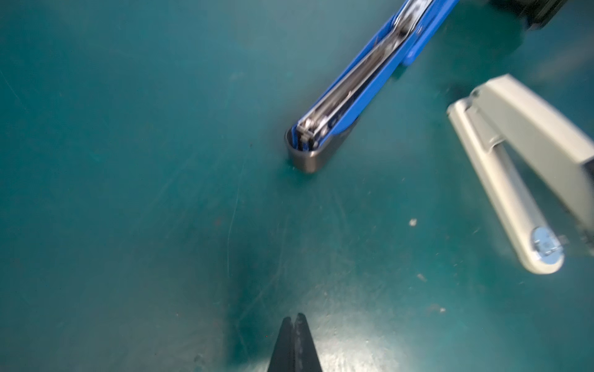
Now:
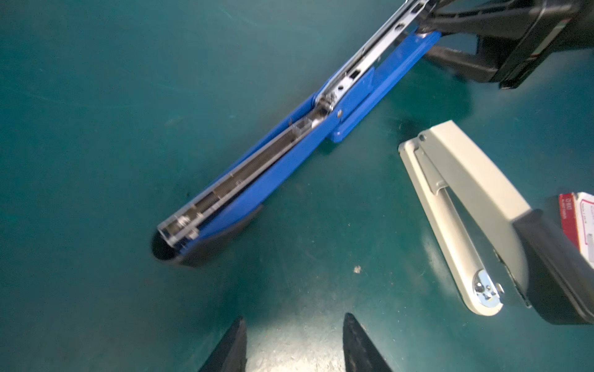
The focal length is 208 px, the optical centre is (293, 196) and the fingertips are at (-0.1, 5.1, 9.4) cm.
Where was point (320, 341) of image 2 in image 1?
[381, 288]
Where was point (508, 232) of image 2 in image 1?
[577, 176]
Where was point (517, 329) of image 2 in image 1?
[576, 287]
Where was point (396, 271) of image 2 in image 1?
[451, 227]
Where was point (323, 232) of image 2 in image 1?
[378, 184]
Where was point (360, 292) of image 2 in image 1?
[417, 244]
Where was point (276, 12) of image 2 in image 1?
out of view
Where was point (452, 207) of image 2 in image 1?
[507, 163]
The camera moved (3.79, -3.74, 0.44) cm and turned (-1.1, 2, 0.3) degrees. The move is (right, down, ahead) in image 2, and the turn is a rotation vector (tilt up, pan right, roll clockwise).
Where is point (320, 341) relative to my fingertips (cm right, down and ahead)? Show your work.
In image 1: (381, 288)
Lens distortion: small
Corrected for the turn = (381, 288) rotated by (1.1, -2, -0.3) degrees = (372, 282)
Parallax in y = 282 - 341 = -59 px
Pixels from centre = 282 - 196 = 86 px
Depth = (focal length * move down - pixels from centre * move ahead) / parallax = (208 * (-3.74) - 86 * 0.44) / (-59) = (-777.92 - 37.84) / (-59) = -815.76 / (-59) = 13.8 cm
Right of the camera: about 1.8 cm
Down from the camera: about 8.9 cm
From the fingertips = (right, down, depth) - fingertips = (1.8, 8.9, 13.8) - (-0.1, 5.1, 9.4) = (1.9, 3.8, 4.4) cm
Would the fingertips close on that exact spot? no
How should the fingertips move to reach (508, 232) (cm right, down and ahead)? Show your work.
In image 1: (577, 176)
Lens distortion: small
Corrected for the turn = (577, 176) rotated by (1.1, -2, -0.3) degrees = (558, 172)
Parallax in y = 172 - 232 = -60 px
Pixels from centre = 172 - 196 = -24 px
Depth = (focal length * move down - pixels from centre * move ahead) / parallax = (208 * (-3.74) - (-24) * 0.44) / (-60) = (-777.92 - (-10.56)) / (-60) = -767.36 / (-60) = 12.8 cm
Right of the camera: about 13.3 cm
Down from the camera: about 2.0 cm
From the fingertips = (right, down, depth) - fingertips = (13.3, 2.0, 12.8) - (-0.1, 5.1, 9.4) = (13.4, -3.1, 3.4) cm
Would the fingertips close on that exact spot? no
